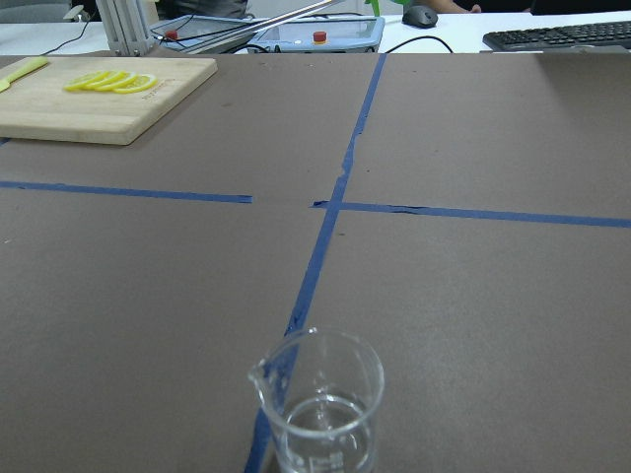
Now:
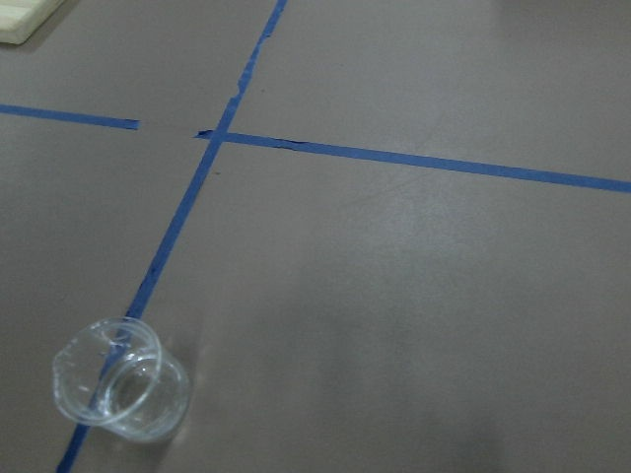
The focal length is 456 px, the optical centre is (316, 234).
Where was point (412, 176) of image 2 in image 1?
[539, 230]
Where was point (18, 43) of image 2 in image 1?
[126, 144]
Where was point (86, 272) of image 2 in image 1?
[223, 323]
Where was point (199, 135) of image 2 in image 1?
[315, 205]
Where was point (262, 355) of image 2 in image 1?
[442, 397]
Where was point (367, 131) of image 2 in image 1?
[479, 197]
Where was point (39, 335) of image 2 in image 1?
[179, 386]
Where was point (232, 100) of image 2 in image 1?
[339, 178]
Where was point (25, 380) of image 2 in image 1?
[167, 435]
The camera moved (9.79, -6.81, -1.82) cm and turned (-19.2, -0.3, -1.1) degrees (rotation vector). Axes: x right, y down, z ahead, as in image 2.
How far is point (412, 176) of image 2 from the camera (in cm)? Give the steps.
In image 1: (539, 230)
Lens distortion: small
Without the rotation = (539, 230) rotated by (19.2, 0.3, 1.1) degrees = (557, 75)
Disparity in x = 557 − 412 = 145 px
Pixels from centre = 557 − 316 = 241 px
Depth = (focal length × move right − pixels from centre × move ahead) ÷ disparity = (456 × 9.79 − 241 × (-1.82)) ÷ 145 = (4464.24 − (-438.62)) ÷ 145 = 4902.86 ÷ 145 = 33.8 cm
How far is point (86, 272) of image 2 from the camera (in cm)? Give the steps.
In image 1: (223, 323)
Lens distortion: small
Without the rotation = (223, 323) rotated by (19.2, 0.3, 1.1) degrees = (226, 167)
Disparity in x = 226 − 86 = 140 px
Pixels from centre = 226 − 316 = -90 px
Depth = (focal length × move right − pixels from centre × move ahead) ÷ disparity = (456 × 9.79 − (-90) × (-1.82)) ÷ 140 = (4464.24 − 163.8) ÷ 140 = 4300.44 ÷ 140 = 30.7 cm
